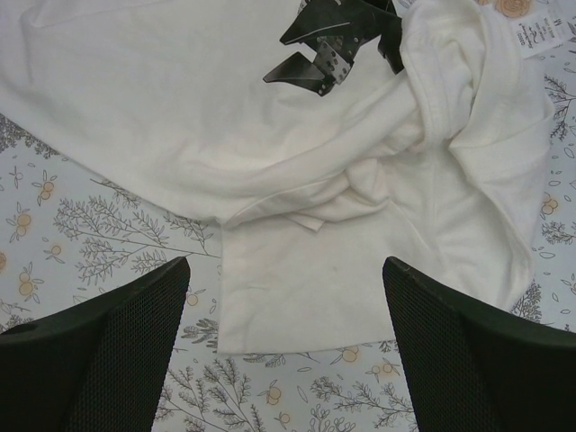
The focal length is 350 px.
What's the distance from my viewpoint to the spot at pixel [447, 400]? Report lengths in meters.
0.090 meters.

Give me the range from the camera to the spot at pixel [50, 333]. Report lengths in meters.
0.070 meters.

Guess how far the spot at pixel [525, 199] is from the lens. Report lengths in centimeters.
27.5 centimeters.

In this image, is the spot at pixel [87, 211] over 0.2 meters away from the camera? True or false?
True.

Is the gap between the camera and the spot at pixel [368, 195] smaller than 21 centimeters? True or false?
False.

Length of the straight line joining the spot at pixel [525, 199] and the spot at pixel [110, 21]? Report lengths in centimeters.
39.8 centimeters.

